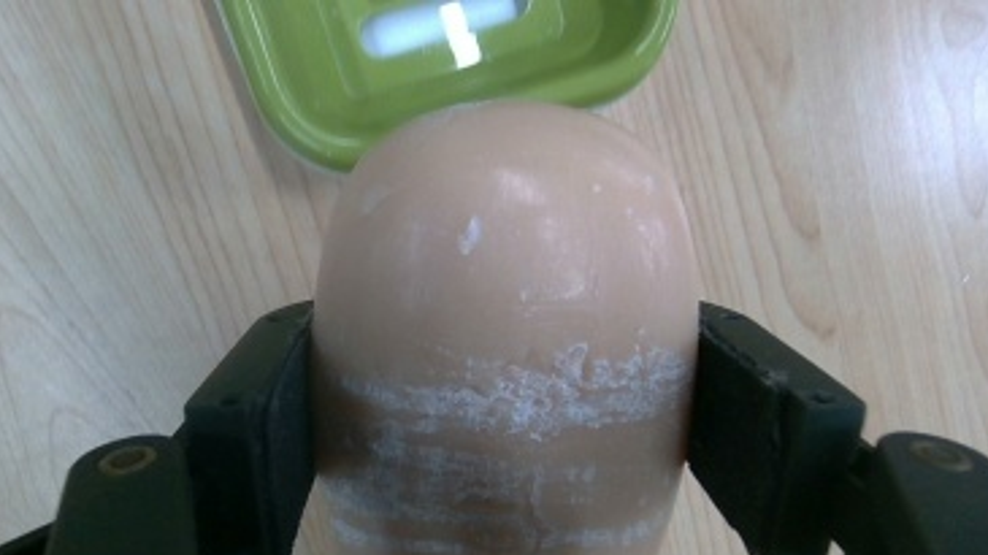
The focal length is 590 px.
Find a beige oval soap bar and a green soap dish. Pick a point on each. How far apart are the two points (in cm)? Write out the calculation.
Beige oval soap bar: pixel (502, 361), depth ≈ 6.3 cm
Green soap dish: pixel (355, 63), depth ≈ 14.0 cm
Gap across the image ≈ 7.3 cm
Depth gap = 14.0 - 6.3 = 7.7 cm
Distance = √(gap across the image² + depth gap²) = √(7.3² + 7.7²) = 10.6 cm
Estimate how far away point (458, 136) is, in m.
0.066
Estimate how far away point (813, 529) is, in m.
0.068
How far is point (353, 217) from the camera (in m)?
0.068
